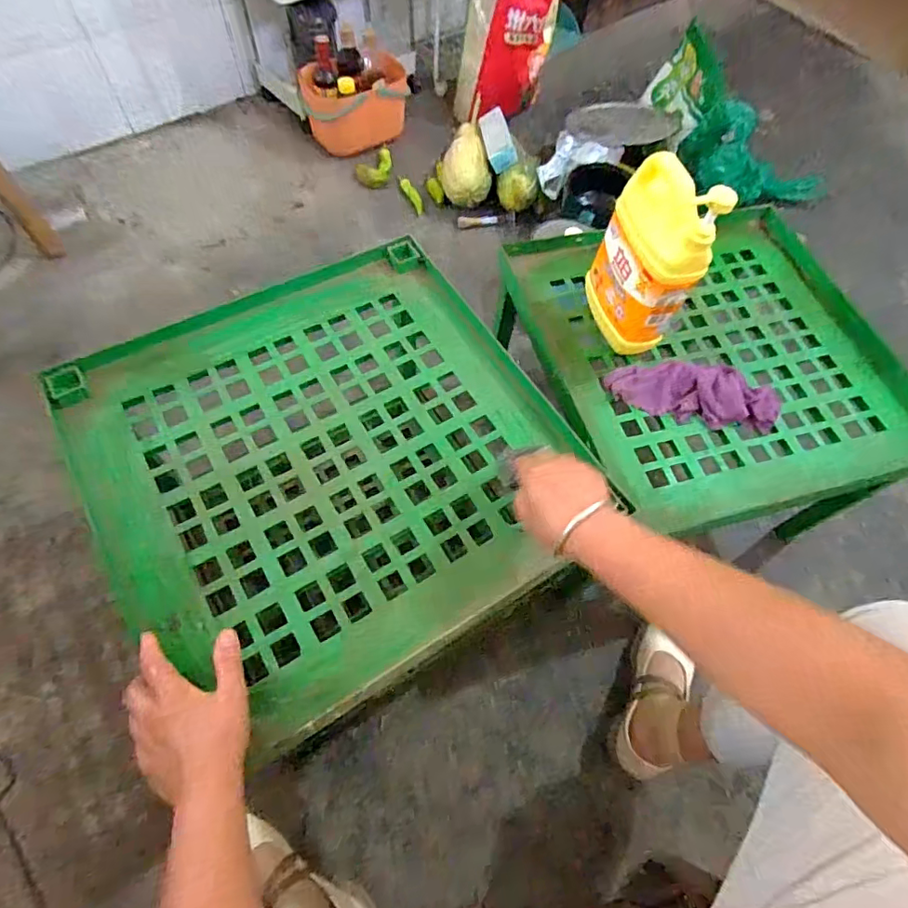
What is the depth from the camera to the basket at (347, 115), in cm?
136.5
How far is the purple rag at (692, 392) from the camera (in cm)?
71.0
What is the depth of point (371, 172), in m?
1.371
